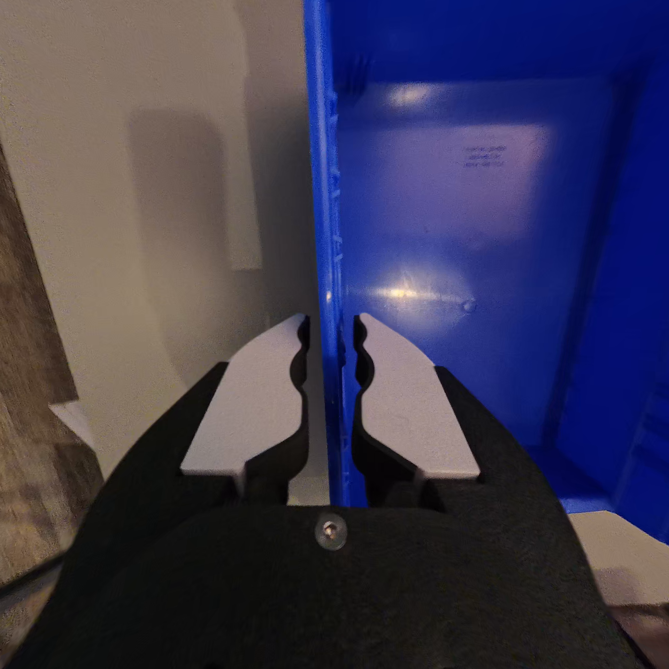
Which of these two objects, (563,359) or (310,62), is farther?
(563,359)

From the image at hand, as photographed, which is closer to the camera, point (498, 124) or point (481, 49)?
point (481, 49)

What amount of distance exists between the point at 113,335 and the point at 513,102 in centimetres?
29.0

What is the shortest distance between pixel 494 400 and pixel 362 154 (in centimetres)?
20.5

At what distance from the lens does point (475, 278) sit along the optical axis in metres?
0.195

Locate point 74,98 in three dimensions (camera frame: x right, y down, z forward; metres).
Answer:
(-0.139, -0.126, 0.150)

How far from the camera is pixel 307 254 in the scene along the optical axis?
18.3 centimetres

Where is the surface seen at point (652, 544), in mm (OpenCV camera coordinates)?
(341, 225, 301)

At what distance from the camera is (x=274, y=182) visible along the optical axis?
169mm

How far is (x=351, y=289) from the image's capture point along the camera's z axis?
0.191 m

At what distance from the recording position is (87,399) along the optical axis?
0.204m

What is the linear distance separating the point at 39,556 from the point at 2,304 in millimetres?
1106

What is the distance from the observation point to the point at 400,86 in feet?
0.517

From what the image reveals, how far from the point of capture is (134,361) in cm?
19.8

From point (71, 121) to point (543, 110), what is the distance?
26.7cm

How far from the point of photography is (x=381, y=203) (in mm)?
176

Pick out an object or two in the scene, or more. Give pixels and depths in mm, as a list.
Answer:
- blue bin (452, 217): 181 mm
- pale table (127, 181): 163 mm

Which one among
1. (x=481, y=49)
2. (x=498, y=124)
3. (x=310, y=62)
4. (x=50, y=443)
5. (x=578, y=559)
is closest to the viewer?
(x=578, y=559)
